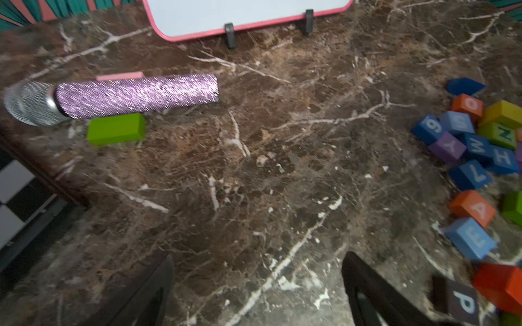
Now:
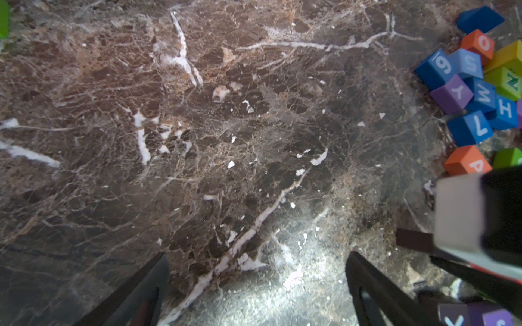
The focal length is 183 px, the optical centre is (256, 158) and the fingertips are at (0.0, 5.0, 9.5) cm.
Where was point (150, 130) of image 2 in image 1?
[218, 187]
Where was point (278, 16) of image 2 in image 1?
[298, 104]
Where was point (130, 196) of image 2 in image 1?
[207, 231]
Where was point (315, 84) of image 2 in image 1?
[328, 148]
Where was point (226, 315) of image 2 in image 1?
[272, 324]
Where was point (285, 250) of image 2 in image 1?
[313, 275]
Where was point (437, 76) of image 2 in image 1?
[429, 135]
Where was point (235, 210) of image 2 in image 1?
[275, 243]
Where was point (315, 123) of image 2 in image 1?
[330, 177]
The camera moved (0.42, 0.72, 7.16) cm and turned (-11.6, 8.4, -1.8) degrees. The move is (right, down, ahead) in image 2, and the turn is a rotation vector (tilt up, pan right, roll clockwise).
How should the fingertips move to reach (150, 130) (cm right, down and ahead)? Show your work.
Match in image 1: (218, 187)
Lens distortion: small
With the camera's turn undone = (218, 187) rotated by (11.6, -8.4, 1.8) degrees = (189, 148)
Shift in x = 189 − 150 = 39 px
Pixels from centre = 189 − 256 = -67 px
Depth = (focal length × move right − pixels from centre × move ahead) ÷ shift = (183 × 0.42 − (-67) × 7.16) ÷ 39 = (76.86 − (-479.72)) ÷ 39 = 556.58 ÷ 39 = 14.3 cm
Right of the camera ≈ -8.2 cm
Down from the camera ≈ -2.0 cm
Offset = (right, down, depth) − fingertips = (-8.2, -2.0, 14.3) − (0.0, 5.0, 9.5) = (-8.2, -7.0, 4.8) cm
Would the fingertips close on that exact spot? no
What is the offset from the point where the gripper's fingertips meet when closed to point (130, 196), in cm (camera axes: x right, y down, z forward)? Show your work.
Match in image 1: (207, 231)
Lens distortion: small
With the camera's turn undone = (207, 231) rotated by (11.6, -8.4, 1.8) degrees = (179, 191)
Shift in x = 179 − 130 = 49 px
Pixels from centre = 179 − 256 = -77 px
Depth = (focal length × move right − pixels from centre × move ahead) ÷ shift = (183 × 0.42 − (-77) × 7.16) ÷ 49 = (76.86 − (-551.32)) ÷ 49 = 628.18 ÷ 49 = 12.8 cm
Right of the camera ≈ -8.8 cm
Down from the camera ≈ 2.5 cm
Offset = (right, down, depth) − fingertips = (-8.8, 2.5, 12.8) − (0.0, 5.0, 9.5) = (-8.8, -2.5, 3.3) cm
Would the fingertips close on that exact spot? no
